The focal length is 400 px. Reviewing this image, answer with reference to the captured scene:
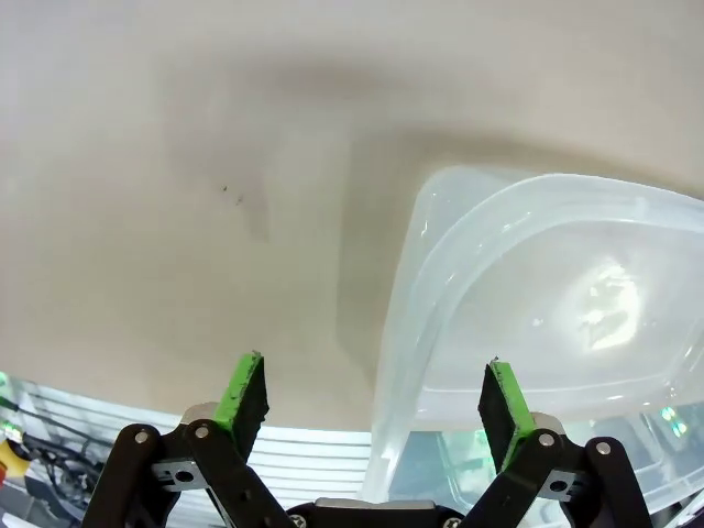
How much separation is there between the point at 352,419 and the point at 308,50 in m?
0.213

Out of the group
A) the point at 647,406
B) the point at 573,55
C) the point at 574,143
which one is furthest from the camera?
the point at 647,406

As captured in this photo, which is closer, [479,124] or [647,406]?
[479,124]

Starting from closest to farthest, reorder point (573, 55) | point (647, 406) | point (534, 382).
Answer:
point (573, 55)
point (534, 382)
point (647, 406)

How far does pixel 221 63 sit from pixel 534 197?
0.156 m

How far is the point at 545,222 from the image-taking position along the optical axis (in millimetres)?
186

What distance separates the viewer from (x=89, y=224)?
0.563 ft

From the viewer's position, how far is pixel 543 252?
7.67 inches

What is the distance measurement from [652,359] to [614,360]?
0.049 m

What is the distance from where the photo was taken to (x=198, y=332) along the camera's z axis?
8.14 inches

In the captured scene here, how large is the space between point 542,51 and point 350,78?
0.088 meters

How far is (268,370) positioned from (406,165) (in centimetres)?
13.6

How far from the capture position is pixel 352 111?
15.7 cm

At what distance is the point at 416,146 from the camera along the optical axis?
0.545 feet

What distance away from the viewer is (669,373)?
0.260m

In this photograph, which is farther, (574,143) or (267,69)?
(574,143)

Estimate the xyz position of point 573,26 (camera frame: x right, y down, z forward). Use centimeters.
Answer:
(10.2, -11.2, 13.9)

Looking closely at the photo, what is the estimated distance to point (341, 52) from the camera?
0.145 metres

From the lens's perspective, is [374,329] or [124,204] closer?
[124,204]

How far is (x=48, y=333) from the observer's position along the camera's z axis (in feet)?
0.664

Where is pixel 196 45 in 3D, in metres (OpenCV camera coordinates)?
(-0.064, -0.093, 0.138)

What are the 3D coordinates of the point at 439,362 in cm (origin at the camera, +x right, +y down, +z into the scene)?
(5.2, 5.4, 22.7)

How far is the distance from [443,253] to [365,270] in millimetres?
39
